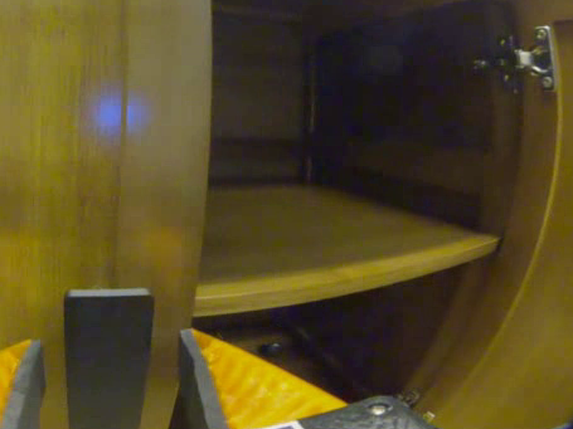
Q: depth of the spot at pixel (258, 111)
(Unit: cm)
A: 56.8
Q: Identify whichever of the spot at pixel (61, 97) and the spot at pixel (344, 39) lies farther from the camera.
A: spot at pixel (344, 39)
Q: How far away from the viewer does the spot at pixel (314, 57) sit? (Unit: cm)
A: 58.0
Q: Order the spot at pixel (159, 219) and the spot at pixel (385, 297) by distance to the camera: which is closest?
A: spot at pixel (159, 219)
